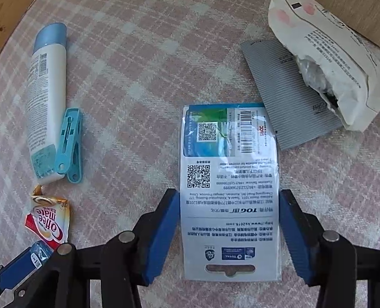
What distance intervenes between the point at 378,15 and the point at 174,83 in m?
0.16

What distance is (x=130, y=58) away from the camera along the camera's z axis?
15.9 centimetres

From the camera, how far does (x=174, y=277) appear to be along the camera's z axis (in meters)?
0.14

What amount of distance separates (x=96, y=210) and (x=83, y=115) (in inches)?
2.92

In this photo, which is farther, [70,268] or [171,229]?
[171,229]

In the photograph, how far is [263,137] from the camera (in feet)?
0.40

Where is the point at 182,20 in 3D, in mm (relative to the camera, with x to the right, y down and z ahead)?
(-9, -104, 152)

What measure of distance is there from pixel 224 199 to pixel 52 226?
0.14 metres

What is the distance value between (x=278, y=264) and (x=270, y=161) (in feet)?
0.20

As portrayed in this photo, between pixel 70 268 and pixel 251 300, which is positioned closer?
pixel 70 268

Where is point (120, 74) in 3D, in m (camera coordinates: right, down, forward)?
(-0.056, -0.060, 0.160)

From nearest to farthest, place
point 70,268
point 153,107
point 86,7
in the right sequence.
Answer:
point 70,268 < point 153,107 < point 86,7

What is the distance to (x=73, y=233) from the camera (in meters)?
0.16

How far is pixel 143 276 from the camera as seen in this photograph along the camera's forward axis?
6.9 centimetres

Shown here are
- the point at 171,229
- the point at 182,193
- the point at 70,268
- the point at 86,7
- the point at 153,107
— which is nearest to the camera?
the point at 70,268

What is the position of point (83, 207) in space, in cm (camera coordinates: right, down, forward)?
(-8.4, 4.2, 15.7)

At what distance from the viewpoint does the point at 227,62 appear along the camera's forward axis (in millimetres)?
139

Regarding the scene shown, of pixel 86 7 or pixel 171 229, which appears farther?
pixel 86 7

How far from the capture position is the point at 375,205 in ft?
0.35

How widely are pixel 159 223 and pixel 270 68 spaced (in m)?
0.11

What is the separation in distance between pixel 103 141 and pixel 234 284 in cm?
13.4

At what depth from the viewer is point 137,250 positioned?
7.9 centimetres

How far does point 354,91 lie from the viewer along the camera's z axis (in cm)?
9.5
